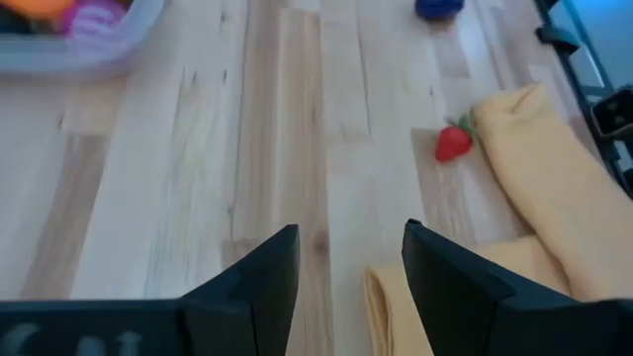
Input: Distance of the point at (212, 291) from the lens? Measure in centimeters. Roughly is fine. Leave out the unit.
Output: 6
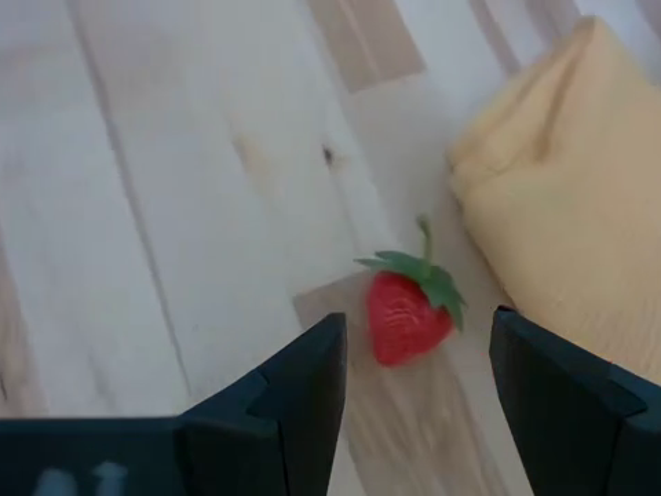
Input: Distance of the point at (493, 254) from the lens? Measure in centimeters. Roughly is fine. Leave out the unit.
Output: 16
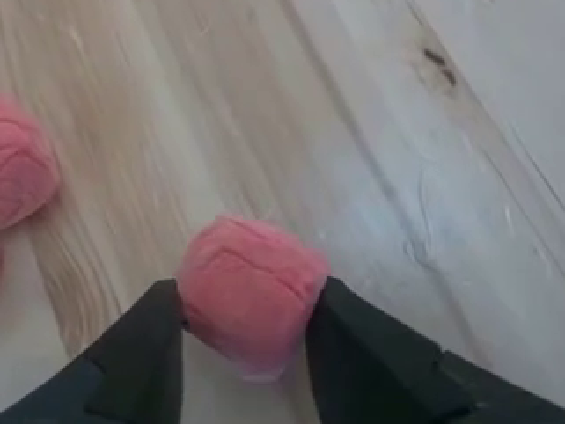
Input: Distance of the point at (310, 27) from the lens? Measure in centimeters. Roughly is fine. Leave out the unit.
Output: 14
